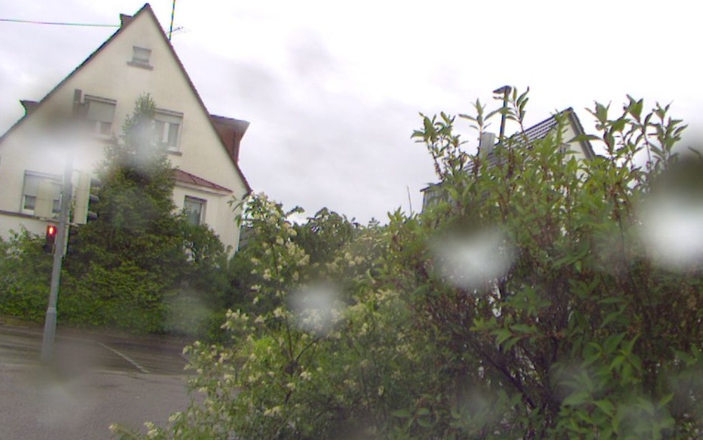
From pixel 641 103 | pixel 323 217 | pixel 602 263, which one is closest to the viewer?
pixel 641 103

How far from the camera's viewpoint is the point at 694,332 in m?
2.24

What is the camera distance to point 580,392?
205 cm

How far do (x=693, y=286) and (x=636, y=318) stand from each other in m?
0.23

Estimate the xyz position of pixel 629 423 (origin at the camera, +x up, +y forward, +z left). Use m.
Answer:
(-0.48, 1.85, -0.68)

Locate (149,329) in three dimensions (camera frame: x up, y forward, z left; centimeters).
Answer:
(-335, 2470, 637)

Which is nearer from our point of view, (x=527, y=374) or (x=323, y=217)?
(x=527, y=374)

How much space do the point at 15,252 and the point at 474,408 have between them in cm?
2701

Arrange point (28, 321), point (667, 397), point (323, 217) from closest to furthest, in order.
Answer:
point (667, 397) → point (28, 321) → point (323, 217)

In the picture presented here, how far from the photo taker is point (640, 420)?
185 centimetres

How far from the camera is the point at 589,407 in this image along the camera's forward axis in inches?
76.4

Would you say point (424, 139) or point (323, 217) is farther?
point (323, 217)

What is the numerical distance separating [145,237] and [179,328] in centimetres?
295

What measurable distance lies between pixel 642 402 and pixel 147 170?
81.4 feet

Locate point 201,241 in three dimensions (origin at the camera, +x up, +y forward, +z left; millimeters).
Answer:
(-699, 25399, 4808)

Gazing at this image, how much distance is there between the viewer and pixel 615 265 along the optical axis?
220 centimetres

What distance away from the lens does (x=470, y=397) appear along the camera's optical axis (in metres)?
2.60

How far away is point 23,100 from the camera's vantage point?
1219 inches

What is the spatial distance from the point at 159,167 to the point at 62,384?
16.7m

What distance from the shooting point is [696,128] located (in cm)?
221

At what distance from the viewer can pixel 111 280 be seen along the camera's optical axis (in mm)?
24503

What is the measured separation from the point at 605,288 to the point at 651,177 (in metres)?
0.33

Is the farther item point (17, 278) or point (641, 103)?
point (17, 278)
